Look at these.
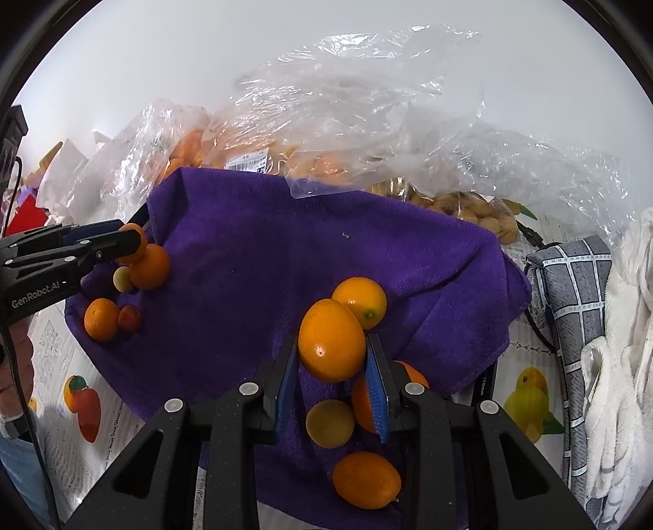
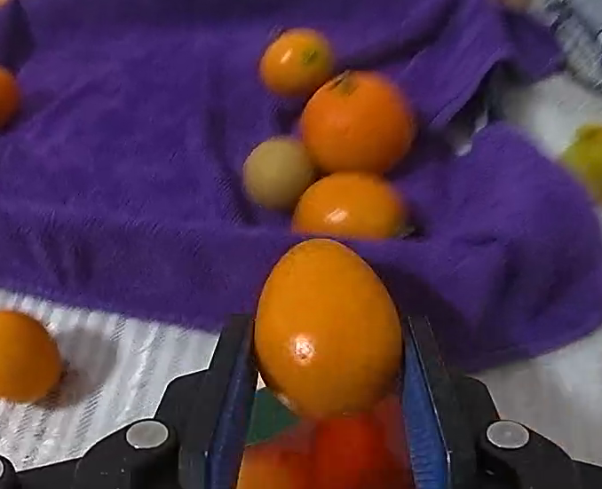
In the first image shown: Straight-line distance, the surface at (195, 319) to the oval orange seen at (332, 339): 11.8 cm.
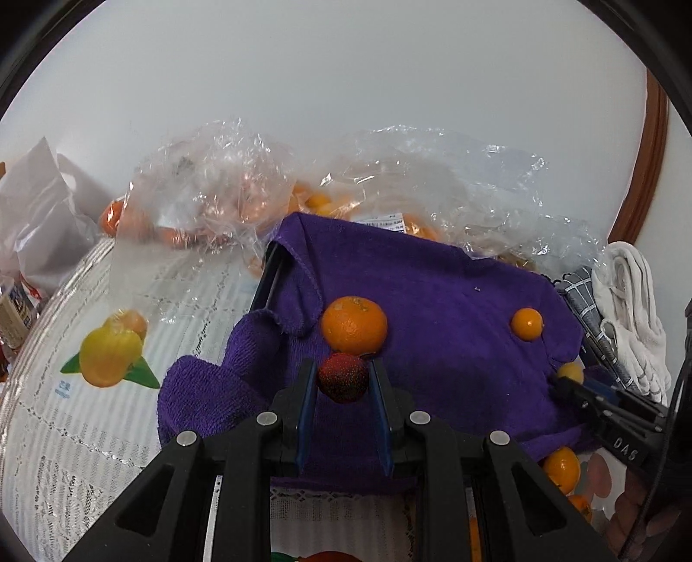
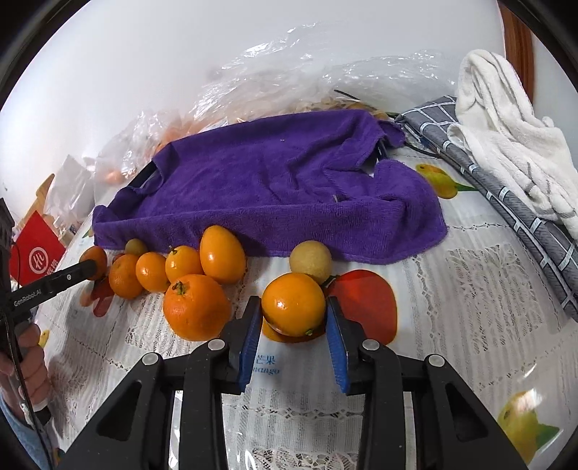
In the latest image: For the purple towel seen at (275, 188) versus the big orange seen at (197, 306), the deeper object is the purple towel.
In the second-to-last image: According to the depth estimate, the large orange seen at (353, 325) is 15.3 cm from the camera.
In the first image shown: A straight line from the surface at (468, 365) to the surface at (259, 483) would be 13.9 cm long.
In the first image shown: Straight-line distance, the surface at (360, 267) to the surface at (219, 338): 11.3 cm.
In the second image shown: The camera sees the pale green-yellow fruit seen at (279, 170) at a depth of 19.3 cm.
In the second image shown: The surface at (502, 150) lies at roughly 16.8 cm from the camera.
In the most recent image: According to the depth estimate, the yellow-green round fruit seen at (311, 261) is 12.8 cm from the camera.
